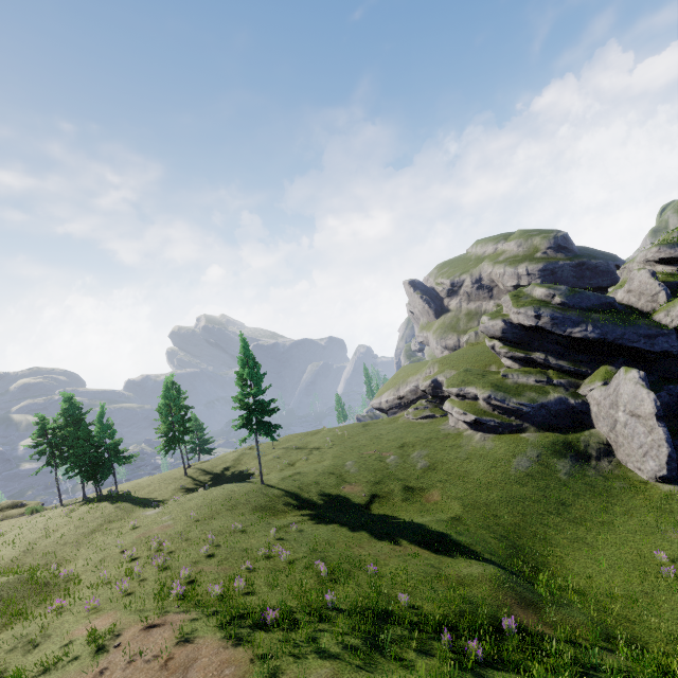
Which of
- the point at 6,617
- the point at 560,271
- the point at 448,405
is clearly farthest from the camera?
the point at 560,271

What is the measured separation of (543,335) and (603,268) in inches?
1138

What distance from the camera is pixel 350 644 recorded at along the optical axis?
11.9 metres

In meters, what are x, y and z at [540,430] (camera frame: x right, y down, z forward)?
(20.80, 9.44, 34.94)

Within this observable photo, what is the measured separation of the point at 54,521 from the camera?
1215 inches

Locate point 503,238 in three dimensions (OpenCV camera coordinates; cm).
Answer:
(3517, -2137, 7238)

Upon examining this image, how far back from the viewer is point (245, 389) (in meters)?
33.8

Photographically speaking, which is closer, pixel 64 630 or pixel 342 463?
pixel 64 630

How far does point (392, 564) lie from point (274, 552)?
716cm

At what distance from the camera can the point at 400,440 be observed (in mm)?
41781

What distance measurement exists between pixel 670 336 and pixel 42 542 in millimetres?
57370

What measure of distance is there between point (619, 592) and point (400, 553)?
1172 cm

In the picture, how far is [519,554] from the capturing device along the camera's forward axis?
2192 cm

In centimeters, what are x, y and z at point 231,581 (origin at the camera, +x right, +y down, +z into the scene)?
(-557, 1253, 1755)

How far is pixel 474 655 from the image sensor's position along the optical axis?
1210 cm

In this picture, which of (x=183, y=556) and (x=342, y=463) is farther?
(x=342, y=463)

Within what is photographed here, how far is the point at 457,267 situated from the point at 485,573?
69417 mm

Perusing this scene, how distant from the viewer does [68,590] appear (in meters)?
19.0

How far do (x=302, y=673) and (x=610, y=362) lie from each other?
3910 cm

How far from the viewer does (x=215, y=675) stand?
1060 centimetres

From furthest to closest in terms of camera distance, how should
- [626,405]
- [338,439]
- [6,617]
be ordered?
1. [338,439]
2. [626,405]
3. [6,617]

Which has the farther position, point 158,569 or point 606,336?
point 606,336

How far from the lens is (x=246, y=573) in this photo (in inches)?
750
